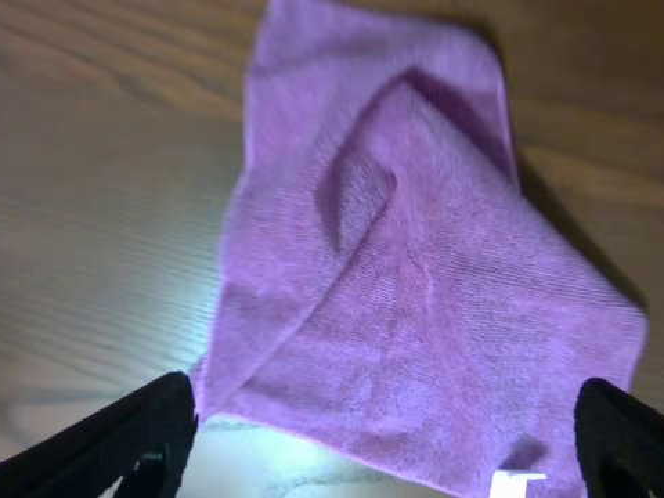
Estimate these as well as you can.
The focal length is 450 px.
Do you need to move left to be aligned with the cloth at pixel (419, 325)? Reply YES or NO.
NO

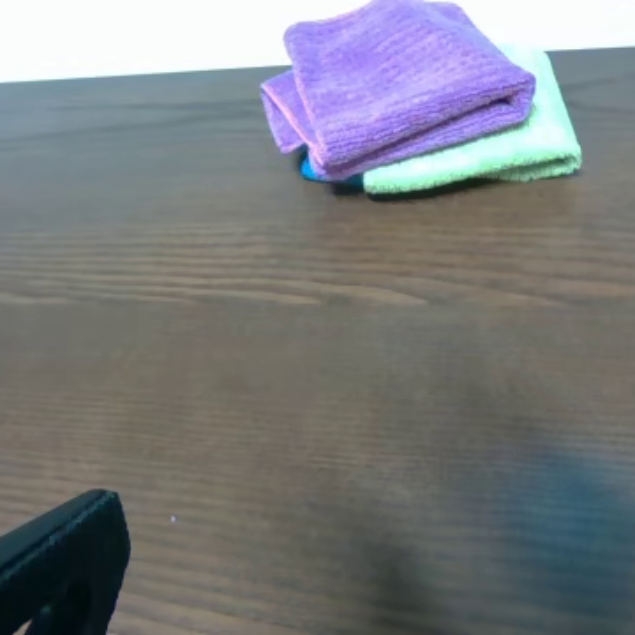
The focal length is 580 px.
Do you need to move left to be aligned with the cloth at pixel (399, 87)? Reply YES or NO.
NO

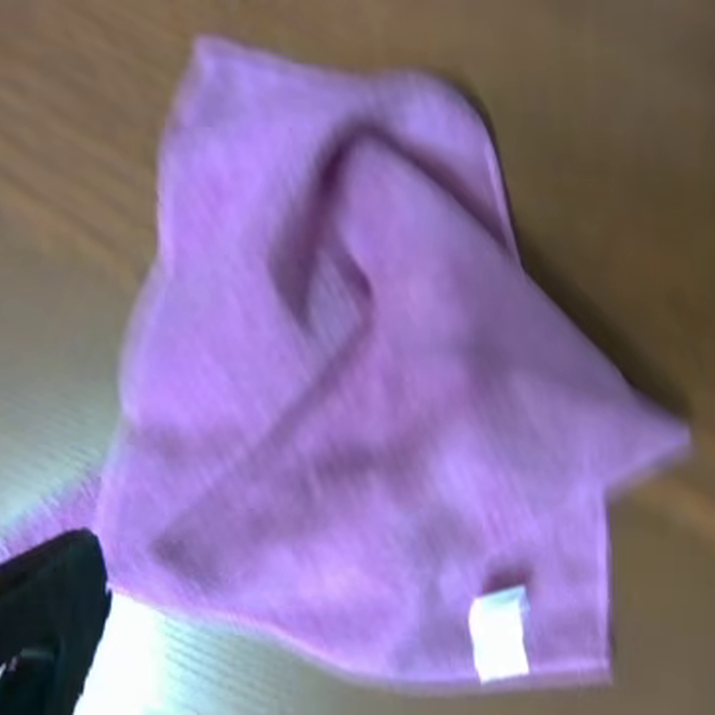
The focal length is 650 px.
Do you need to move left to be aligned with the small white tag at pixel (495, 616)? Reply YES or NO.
NO

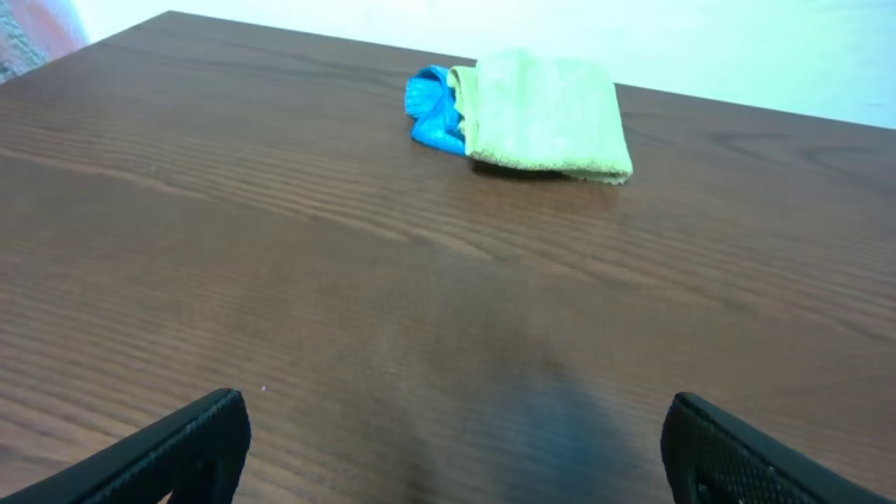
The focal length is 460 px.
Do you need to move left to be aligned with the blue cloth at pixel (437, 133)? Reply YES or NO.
YES

